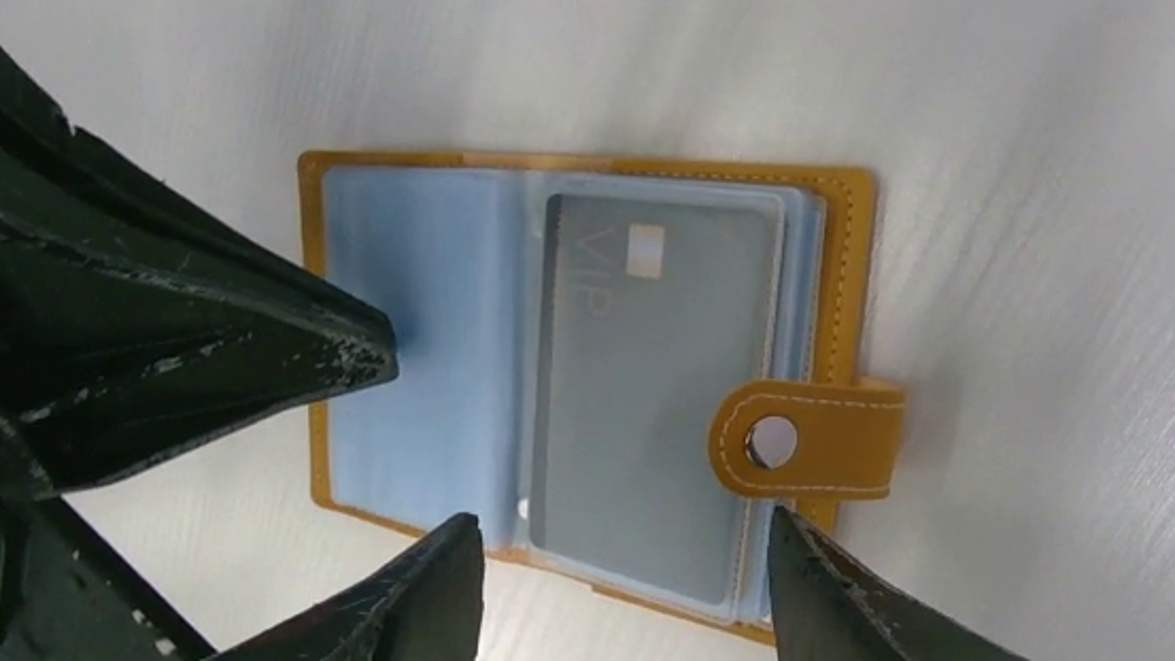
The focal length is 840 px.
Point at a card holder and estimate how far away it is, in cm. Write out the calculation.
Location: (608, 319)
Edges: (589, 581), (604, 161)
Size in the image = √((604 - 589)² + (581 - 161)²) = 420 px
True size ≈ 9.8 cm
Distance = focal length × true size / size in the image = 840 × 9.8 / 420 = 19.6 cm
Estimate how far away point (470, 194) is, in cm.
19.8
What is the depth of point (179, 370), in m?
0.186
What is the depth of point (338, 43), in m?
0.225
